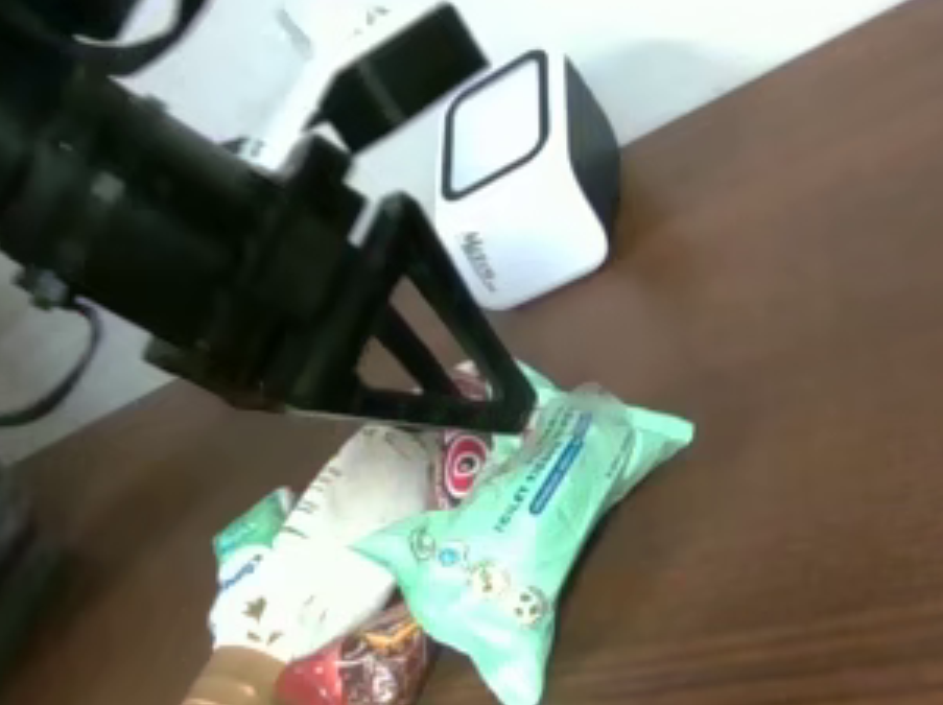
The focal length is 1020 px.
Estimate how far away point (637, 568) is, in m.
0.356
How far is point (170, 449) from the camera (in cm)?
76.0
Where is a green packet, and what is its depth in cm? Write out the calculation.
Location: (480, 559)
Edge pixels: (434, 638), (654, 410)
Apparent span = sqrt((654 - 434)^2 + (638 - 410)^2) = 317 px
Actual span ≈ 11.5 cm
Distance from the camera = focal length * actual span / apparent span = 1020 * 11.5 / 317 = 37.0 cm
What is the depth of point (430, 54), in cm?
31.0
